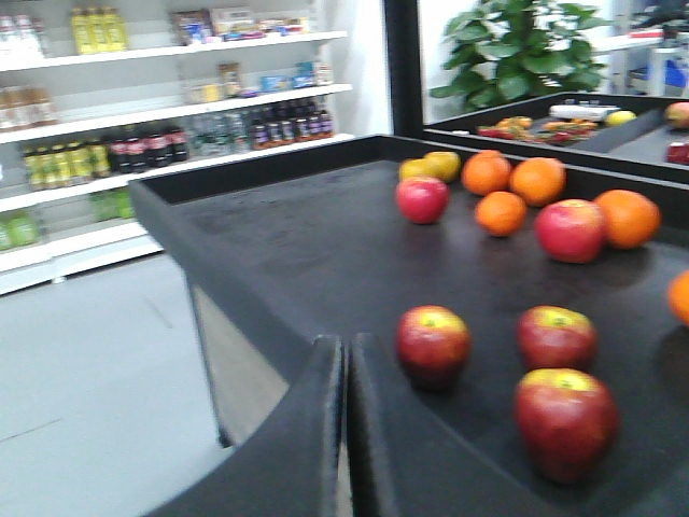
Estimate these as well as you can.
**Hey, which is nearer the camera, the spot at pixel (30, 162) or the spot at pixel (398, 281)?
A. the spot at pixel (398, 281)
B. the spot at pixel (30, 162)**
A

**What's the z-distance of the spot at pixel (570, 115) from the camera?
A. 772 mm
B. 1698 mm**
B

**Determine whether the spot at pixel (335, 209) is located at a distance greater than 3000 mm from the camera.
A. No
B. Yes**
A

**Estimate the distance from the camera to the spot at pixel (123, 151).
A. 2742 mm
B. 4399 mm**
A

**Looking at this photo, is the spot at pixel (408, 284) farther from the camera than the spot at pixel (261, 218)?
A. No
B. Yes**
A

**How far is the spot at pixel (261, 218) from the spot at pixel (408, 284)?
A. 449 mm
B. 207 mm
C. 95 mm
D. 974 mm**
A

